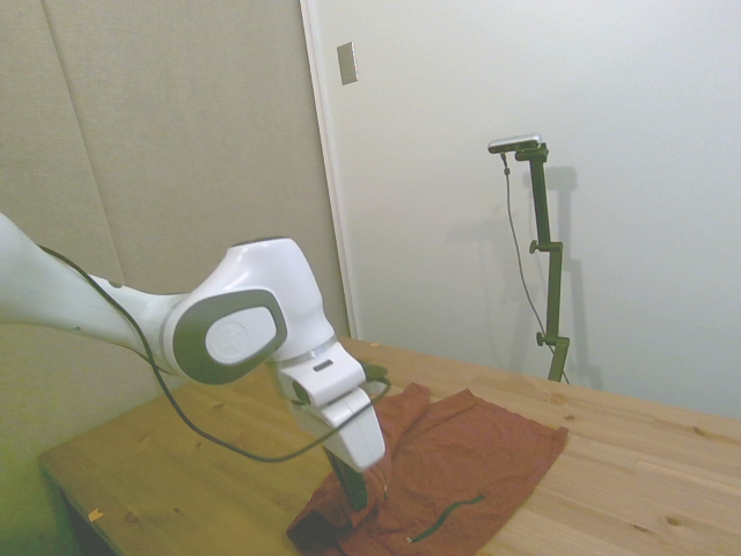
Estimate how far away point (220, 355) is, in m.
0.419
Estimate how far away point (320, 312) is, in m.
0.506
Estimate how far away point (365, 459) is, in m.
0.454
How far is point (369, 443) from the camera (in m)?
0.457
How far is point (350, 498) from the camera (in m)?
0.553
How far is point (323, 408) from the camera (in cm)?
45.6
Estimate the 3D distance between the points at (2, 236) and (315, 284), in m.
0.275
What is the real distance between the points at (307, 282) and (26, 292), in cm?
25.1
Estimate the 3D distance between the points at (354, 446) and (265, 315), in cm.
15.7
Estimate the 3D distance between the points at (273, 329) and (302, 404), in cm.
11.2
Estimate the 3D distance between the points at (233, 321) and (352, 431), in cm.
16.0
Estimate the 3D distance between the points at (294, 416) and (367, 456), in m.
0.183
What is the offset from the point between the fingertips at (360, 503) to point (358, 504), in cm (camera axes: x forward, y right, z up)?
-1.1, -0.3, 0.4
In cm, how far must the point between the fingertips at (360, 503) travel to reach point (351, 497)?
2.5
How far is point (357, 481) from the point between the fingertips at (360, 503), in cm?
4.0
